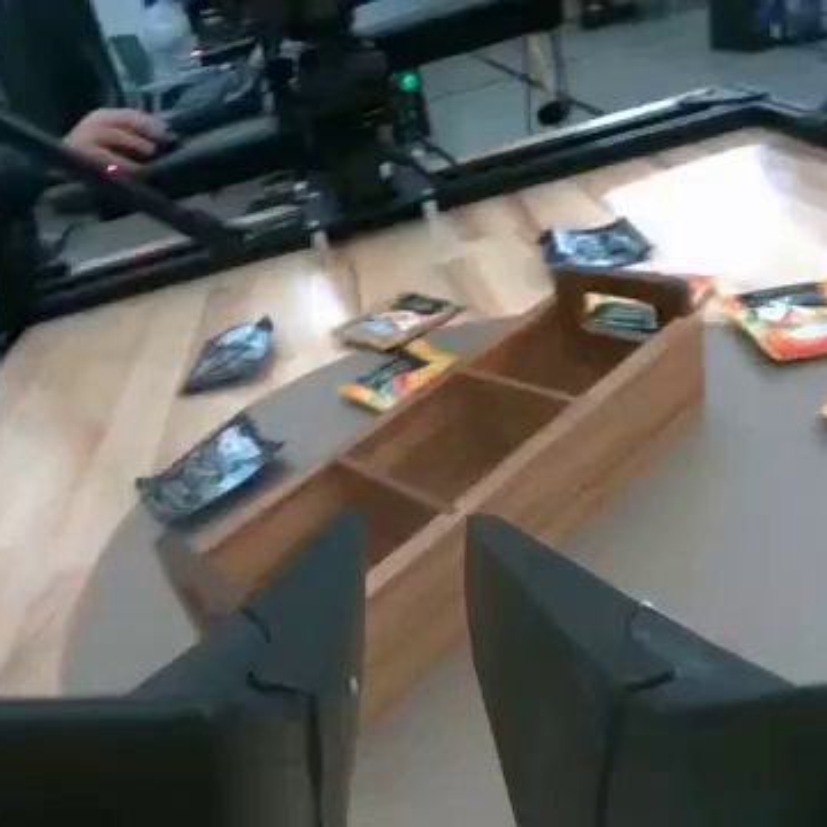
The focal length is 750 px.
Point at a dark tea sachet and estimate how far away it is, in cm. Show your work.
Location: (226, 460)
Edge pixels: (148, 509), (262, 436)
Size in the image = √((262 − 148)² + (509 − 436)²) = 135 px
True size ≈ 7.2 cm
Distance = focal length × true size / size in the image = 750 × 7.2 / 135 = 40.0 cm
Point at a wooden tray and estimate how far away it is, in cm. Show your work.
Location: (619, 398)
Edge pixels: (421, 394), (560, 541)
Size in the image = √((560 − 421)² + (541 − 394)²) = 202 px
True size ≈ 8.9 cm
Distance = focal length × true size / size in the image = 750 × 8.9 / 202 = 33.0 cm
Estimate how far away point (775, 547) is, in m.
0.270
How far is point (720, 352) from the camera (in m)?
0.386
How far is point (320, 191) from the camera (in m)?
0.750
